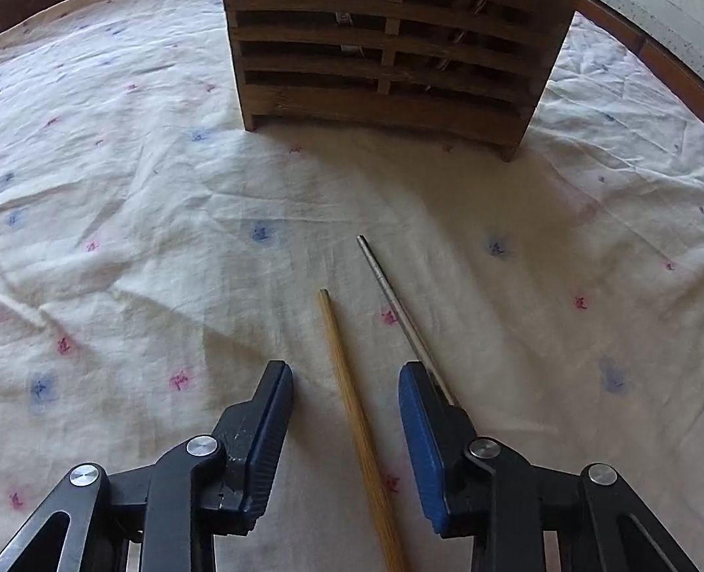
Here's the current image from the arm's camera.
For this photo, is point (329, 218) or point (61, 29) closer to the camera?
[A] point (329, 218)
[B] point (61, 29)
[A] point (329, 218)

What depth would a depth sensor at the camera report for point (391, 527)?
[A] 104 mm
[B] 179 mm
[C] 306 mm
[D] 61 mm
[A] 104 mm

What's the camera depth reading for point (557, 299)?
[A] 150 mm
[B] 87 mm
[A] 150 mm

Depth estimate for point (591, 249), please.
[A] 165 mm
[B] 316 mm
[A] 165 mm

